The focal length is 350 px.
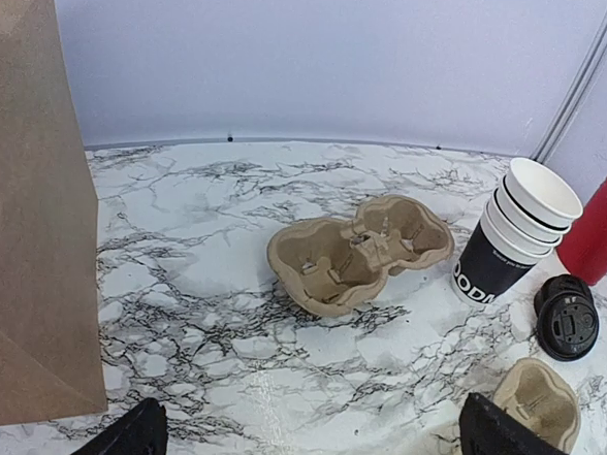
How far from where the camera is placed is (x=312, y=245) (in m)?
0.356

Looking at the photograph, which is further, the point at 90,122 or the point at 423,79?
the point at 423,79

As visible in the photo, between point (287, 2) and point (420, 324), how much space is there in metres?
0.444

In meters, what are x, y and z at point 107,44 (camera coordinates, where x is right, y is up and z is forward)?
(-0.271, 0.255, 0.387)

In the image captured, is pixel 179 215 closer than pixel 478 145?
Yes

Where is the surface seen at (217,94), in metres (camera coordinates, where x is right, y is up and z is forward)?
(-0.131, 0.203, 0.494)

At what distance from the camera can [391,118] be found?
0.599 metres

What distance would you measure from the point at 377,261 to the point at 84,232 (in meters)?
0.289

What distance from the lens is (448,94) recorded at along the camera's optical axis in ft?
1.918

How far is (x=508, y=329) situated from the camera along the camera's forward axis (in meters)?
0.350

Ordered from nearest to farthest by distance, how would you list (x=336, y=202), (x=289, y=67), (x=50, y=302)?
(x=50, y=302)
(x=336, y=202)
(x=289, y=67)

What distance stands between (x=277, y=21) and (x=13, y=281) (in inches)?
17.67

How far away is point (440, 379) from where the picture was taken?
0.971 feet

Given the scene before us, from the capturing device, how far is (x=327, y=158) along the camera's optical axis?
529 mm

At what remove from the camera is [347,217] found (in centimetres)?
43.8

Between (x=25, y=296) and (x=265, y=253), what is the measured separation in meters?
0.254

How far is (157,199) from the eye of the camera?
403 mm

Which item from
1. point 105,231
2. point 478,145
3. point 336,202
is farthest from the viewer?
point 478,145

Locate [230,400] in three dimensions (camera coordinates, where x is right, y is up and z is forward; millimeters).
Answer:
(-60, -140, 255)

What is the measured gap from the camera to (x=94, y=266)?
1.019 ft

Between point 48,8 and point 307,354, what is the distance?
36.7cm

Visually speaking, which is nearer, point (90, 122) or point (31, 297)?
point (31, 297)

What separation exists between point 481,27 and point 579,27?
29.3 cm
